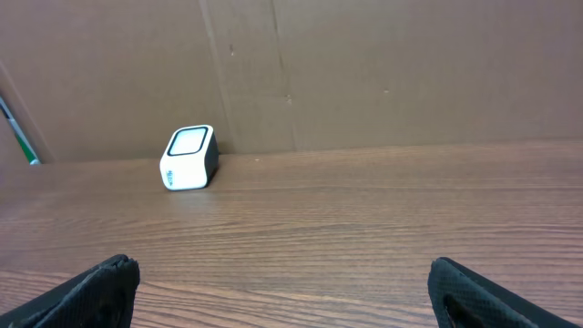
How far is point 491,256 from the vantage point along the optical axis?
31.6 centimetres

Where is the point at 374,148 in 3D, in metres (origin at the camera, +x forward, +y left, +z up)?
(0.608, -0.177, 0.030)

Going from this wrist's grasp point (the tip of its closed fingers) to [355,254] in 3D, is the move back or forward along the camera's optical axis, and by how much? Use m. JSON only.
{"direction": "forward", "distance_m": 0.255}

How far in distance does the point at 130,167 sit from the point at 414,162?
64.8 cm

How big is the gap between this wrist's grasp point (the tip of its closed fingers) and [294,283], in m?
0.25

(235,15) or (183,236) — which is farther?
(235,15)

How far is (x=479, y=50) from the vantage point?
0.49 metres

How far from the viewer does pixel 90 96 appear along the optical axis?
2.454 ft

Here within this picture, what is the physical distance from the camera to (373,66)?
546mm

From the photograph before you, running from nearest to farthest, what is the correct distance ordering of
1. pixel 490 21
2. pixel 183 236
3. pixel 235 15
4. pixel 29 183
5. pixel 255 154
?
pixel 183 236
pixel 490 21
pixel 235 15
pixel 255 154
pixel 29 183

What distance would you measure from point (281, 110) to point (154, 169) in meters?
0.33

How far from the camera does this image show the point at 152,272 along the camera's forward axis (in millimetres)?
375

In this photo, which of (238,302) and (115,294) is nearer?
(115,294)

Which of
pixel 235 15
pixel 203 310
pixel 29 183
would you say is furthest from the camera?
pixel 29 183

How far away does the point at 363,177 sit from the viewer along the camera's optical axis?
1.673 ft

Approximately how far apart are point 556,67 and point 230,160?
2.019 ft

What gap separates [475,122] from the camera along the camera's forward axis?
21.52 inches

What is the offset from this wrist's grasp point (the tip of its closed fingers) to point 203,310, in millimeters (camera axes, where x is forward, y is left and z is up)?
(216, 90, -121)

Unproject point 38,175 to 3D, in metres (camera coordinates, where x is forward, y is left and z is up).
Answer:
(0.776, 0.663, -0.034)

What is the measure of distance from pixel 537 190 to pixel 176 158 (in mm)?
578

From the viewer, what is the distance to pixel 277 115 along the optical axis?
63.6cm

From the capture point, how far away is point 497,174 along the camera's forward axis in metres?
0.45

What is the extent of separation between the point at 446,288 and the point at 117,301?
97 millimetres

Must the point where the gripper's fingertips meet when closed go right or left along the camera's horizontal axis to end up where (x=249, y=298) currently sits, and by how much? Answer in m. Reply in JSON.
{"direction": "left", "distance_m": 0.042}

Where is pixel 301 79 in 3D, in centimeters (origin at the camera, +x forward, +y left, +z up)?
(58.9, -2.6, 16.5)

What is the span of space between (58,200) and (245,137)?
1.354 feet
